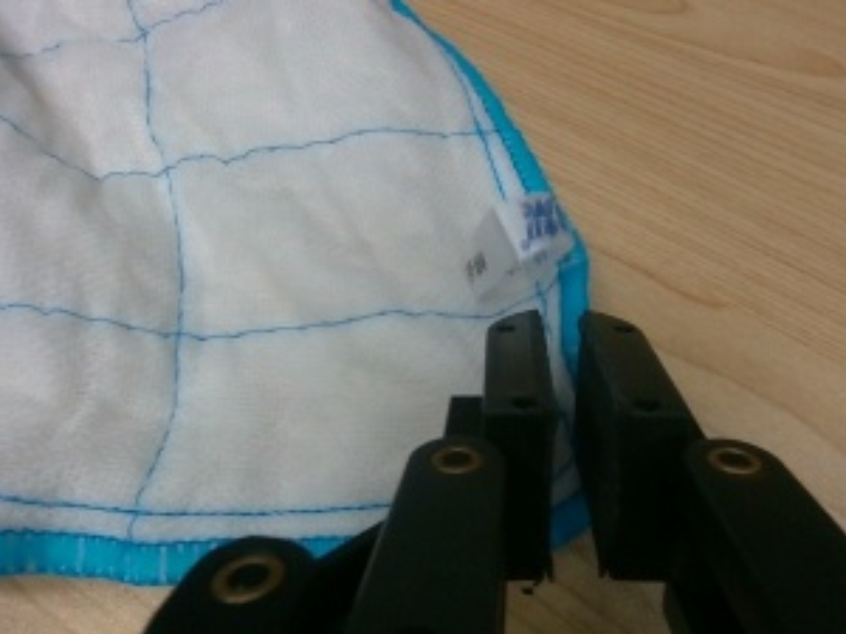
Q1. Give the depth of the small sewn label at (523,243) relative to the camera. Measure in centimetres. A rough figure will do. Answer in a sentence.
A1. The range from the camera to the small sewn label at (523,243) is 11 cm.

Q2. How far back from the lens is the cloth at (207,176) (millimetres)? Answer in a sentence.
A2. The distance between the lens and the cloth at (207,176) is 130 mm.

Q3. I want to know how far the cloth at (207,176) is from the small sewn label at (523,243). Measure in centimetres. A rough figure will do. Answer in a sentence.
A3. The Euclidean distance from the cloth at (207,176) to the small sewn label at (523,243) measures 7 cm.

